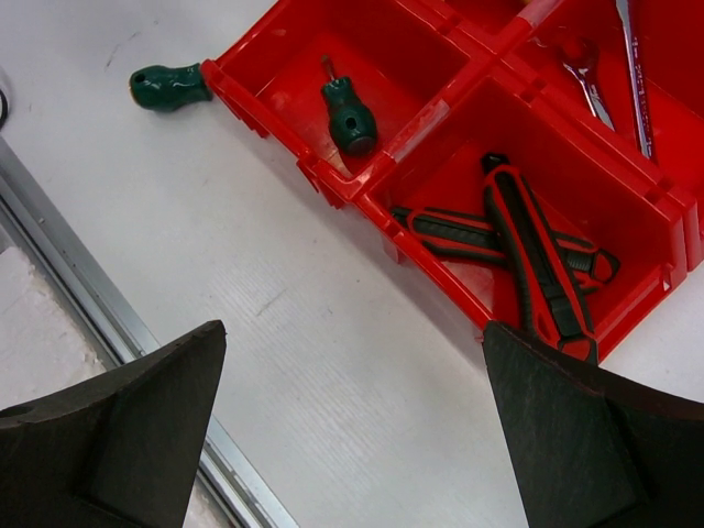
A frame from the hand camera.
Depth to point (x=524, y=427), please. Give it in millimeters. Close to 114 mm.
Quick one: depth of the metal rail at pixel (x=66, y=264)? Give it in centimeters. It's 35.1 cm away.
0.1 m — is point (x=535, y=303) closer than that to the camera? no
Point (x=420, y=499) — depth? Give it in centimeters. About 29.3 cm.
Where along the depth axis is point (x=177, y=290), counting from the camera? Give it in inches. Point (x=177, y=290) sits about 13.3 in away.
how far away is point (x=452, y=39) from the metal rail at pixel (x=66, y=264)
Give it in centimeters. Approximately 33.8 cm.
